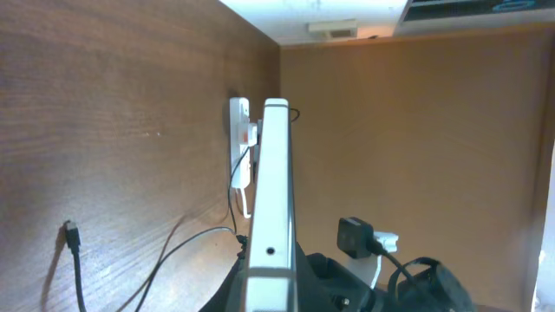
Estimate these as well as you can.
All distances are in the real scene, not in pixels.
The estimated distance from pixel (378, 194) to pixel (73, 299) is 83.9 cm.
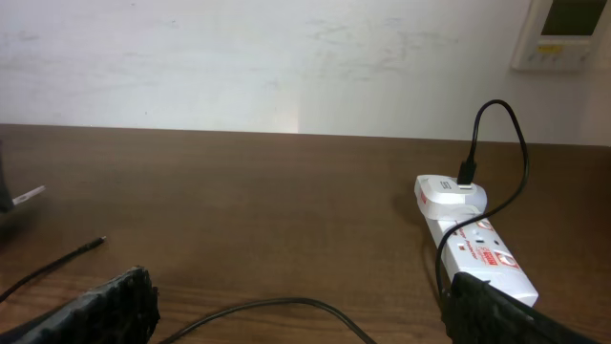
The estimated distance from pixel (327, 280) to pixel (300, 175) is 21.0 cm.
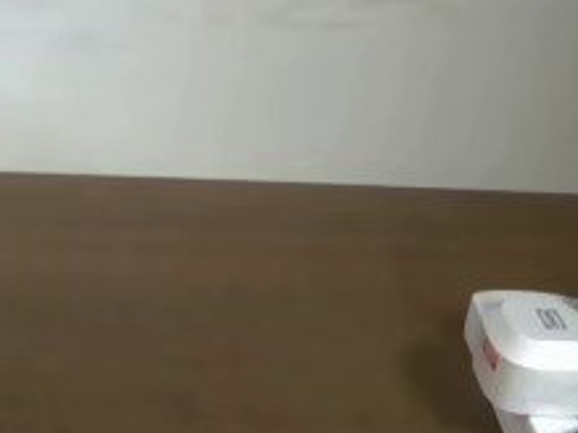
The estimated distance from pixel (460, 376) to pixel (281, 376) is 8.9 cm.
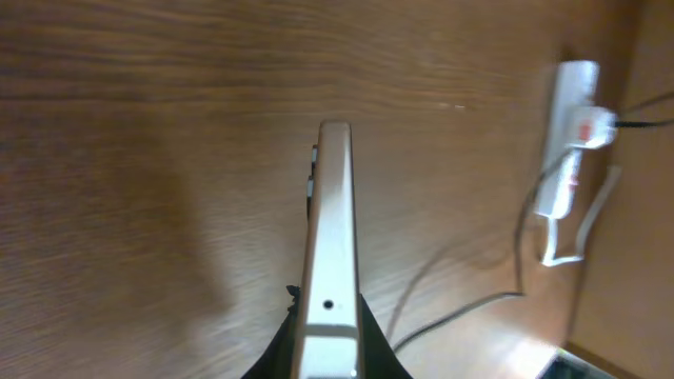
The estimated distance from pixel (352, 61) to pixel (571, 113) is 36.3 cm.
